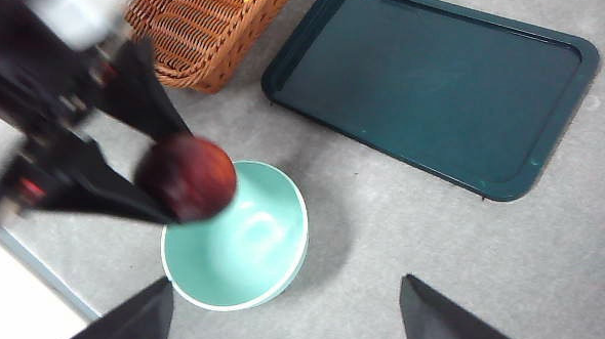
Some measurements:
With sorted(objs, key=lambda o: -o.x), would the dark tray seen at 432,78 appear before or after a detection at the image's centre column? before
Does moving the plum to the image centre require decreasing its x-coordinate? no
